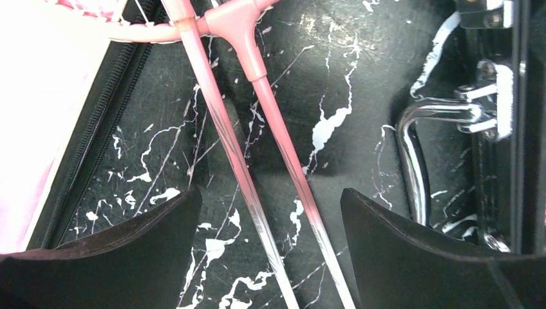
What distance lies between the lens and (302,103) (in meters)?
0.144

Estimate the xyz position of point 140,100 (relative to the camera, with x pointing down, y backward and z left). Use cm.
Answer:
(-2.9, -14.2, 6.8)

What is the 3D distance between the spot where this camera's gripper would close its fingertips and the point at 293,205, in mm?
29

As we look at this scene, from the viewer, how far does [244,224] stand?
0.179 meters

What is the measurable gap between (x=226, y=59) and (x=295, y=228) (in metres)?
0.110

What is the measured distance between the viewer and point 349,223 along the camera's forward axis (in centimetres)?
13.2

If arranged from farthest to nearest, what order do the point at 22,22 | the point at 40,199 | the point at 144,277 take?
the point at 40,199
the point at 22,22
the point at 144,277

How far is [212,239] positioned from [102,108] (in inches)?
4.02

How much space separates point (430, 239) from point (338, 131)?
3.21 inches

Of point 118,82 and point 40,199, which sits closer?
point 118,82

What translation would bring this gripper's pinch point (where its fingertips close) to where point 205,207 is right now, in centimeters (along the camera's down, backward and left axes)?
(1.1, -2.3, 4.1)

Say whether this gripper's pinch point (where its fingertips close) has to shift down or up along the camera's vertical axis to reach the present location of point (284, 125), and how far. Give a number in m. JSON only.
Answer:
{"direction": "up", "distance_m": 0.035}

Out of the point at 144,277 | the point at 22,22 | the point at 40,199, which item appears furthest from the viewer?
the point at 40,199

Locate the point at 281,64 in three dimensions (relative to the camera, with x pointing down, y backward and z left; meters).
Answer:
(-0.045, -0.135, -0.004)

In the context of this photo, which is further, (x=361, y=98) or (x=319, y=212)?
(x=319, y=212)

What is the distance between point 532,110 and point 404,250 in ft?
0.269

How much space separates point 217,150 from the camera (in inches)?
6.12

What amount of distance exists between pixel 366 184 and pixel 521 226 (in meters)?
0.074

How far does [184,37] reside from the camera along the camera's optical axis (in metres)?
0.108

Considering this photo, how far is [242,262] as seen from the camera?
19.4 centimetres

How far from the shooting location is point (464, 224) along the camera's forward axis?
0.180 m

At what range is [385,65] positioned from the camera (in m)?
0.136

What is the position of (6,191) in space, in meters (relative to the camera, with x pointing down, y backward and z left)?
(0.019, -0.152, 0.147)

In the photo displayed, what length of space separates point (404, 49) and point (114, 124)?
15.1cm

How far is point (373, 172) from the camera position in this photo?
16.2 centimetres

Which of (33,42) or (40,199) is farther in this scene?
(40,199)

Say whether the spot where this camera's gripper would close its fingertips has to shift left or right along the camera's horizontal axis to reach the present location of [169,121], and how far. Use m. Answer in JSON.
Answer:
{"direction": "left", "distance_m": 0.054}
